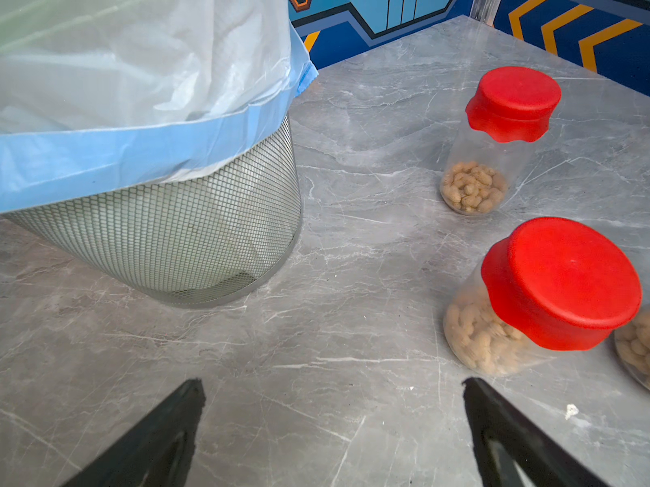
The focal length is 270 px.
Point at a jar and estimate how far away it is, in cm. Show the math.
Position in the image: (504, 122)
Edges: (461, 121), (529, 159)
Span in the image = √((529 − 461)² + (159 − 121)²) = 78 px
Actual span ≈ 7.2 cm
Depth = focal length × actual span ÷ span in the image = 270 × 7.2 ÷ 78 = 24.9 cm
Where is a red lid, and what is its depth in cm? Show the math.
Position in the image: (561, 279)
Edges: (508, 323), (613, 244)
Span in the image = √((613 − 508)² + (323 − 244)²) = 131 px
Actual span ≈ 7.3 cm
Depth = focal length × actual span ÷ span in the image = 270 × 7.3 ÷ 131 = 15.0 cm
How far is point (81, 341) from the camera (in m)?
0.277
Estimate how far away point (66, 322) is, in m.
0.289
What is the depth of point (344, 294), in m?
0.287
